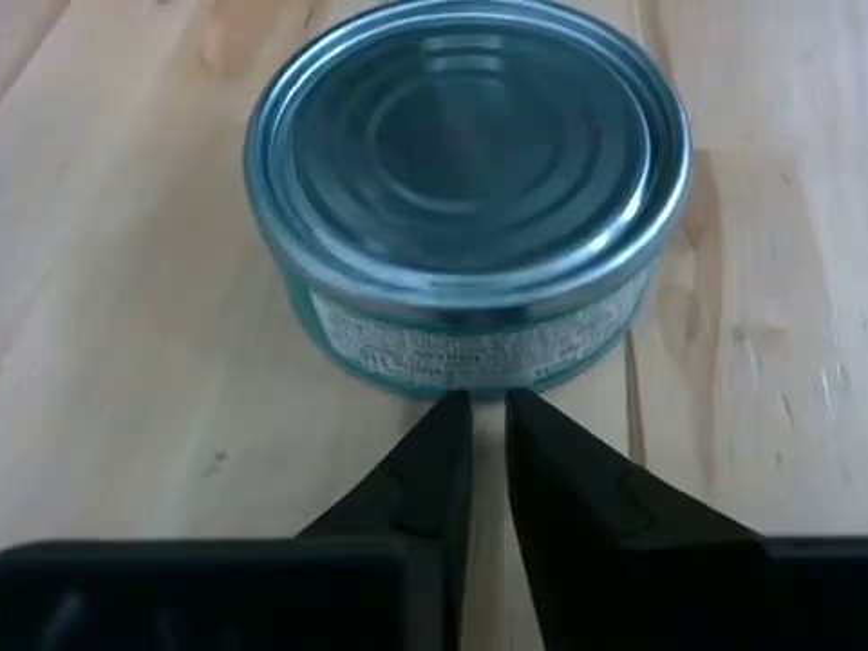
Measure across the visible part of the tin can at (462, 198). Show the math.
Actual size ≈ 7.4 cm
Edges: (252, 198), (684, 198)
Size in pixels = 684 − 252 = 432 px
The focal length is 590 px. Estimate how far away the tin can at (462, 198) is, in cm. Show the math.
Distance from the camera = focal length × actual size / size in pixels = 590 × 7.4 / 432 = 10.1 cm
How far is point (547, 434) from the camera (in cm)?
8.4
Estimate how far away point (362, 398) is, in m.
0.12
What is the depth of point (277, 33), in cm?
18.1
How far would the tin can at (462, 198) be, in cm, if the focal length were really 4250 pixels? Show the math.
Distance from the camera = focal length × actual size / size in pixels = 4250 × 7.4 / 432 = 72.8 cm
